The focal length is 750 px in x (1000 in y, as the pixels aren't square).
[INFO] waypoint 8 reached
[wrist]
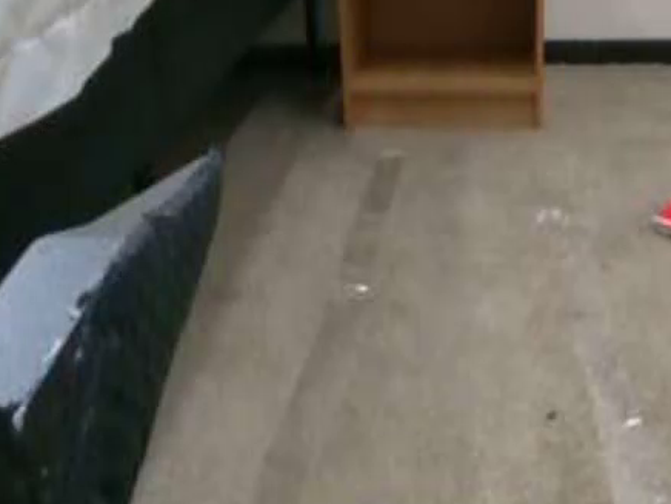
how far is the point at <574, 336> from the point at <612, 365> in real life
2.4 in.
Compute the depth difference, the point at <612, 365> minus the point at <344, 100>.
-27.4 in.
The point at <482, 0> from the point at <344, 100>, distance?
15.5 in.
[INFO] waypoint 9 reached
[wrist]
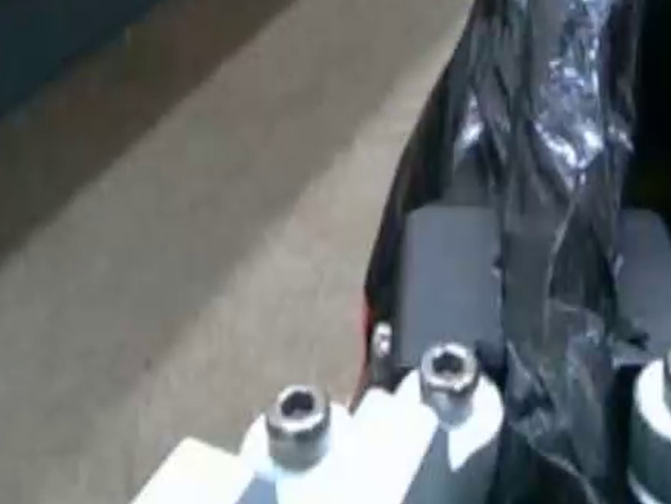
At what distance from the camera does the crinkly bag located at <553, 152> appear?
3.9 in.
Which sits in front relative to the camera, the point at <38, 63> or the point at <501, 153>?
The point at <501, 153>.
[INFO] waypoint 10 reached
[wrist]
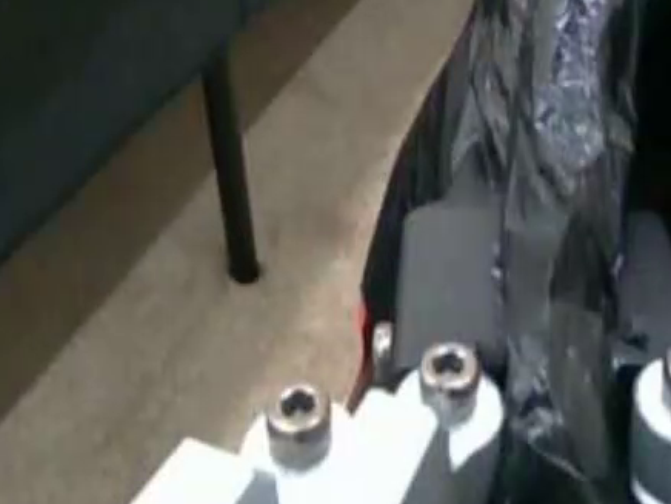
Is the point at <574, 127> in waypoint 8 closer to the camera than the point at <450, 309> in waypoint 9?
Nope.
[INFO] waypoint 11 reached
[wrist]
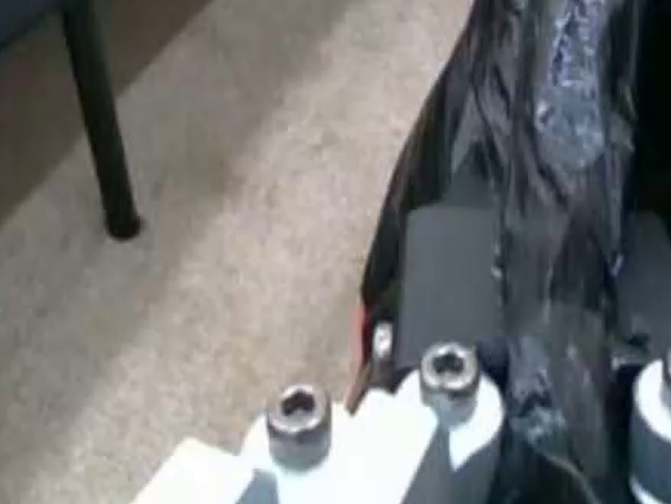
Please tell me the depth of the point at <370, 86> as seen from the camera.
31.1 in.
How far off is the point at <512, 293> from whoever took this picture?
3.8 in.
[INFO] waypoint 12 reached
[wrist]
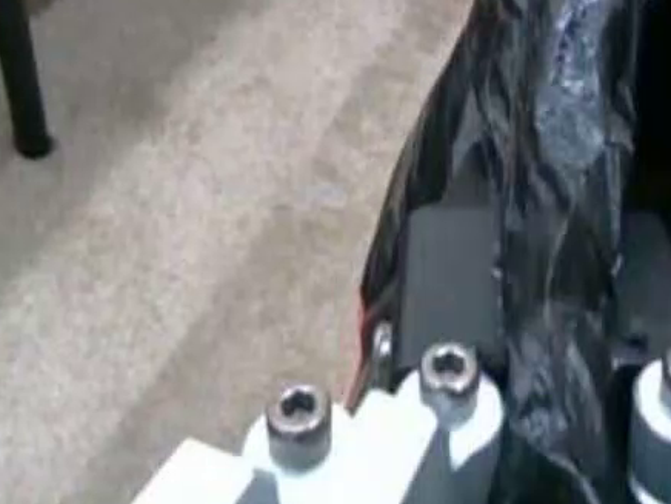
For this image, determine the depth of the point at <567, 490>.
3.3 in.
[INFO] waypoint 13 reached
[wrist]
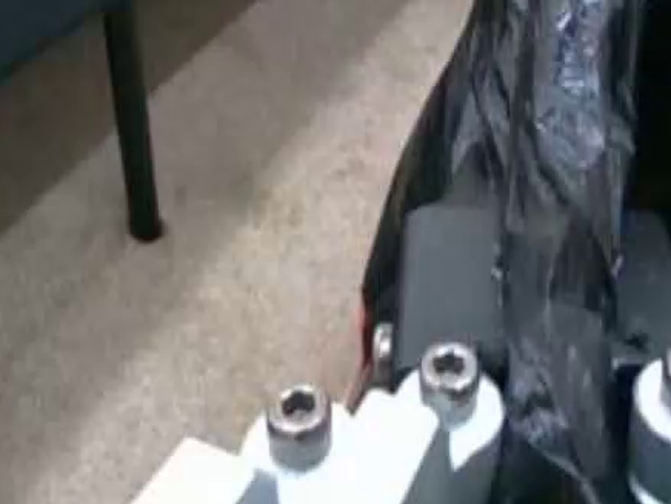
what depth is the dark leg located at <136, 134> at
24.7 in.
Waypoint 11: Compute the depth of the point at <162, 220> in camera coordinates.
26.8 in.
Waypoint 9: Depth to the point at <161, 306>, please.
23.3 in.
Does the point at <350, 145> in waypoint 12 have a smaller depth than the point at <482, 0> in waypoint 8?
Yep.
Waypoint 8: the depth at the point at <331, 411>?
32.5 in.
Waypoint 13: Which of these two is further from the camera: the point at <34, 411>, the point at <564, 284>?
The point at <34, 411>.
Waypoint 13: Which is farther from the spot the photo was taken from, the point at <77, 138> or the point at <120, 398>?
The point at <77, 138>.
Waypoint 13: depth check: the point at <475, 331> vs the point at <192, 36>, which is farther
The point at <192, 36>.
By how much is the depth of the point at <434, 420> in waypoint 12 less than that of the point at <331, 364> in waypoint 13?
20.1 in.
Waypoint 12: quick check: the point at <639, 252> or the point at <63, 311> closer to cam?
The point at <639, 252>.
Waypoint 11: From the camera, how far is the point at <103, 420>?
22.1 in.
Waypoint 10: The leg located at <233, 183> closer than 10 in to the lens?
Nope.
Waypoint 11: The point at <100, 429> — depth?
22.0 in.
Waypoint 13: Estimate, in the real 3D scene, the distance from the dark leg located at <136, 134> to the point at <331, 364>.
8.2 in.
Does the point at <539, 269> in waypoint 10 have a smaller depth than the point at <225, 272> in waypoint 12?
Yep.
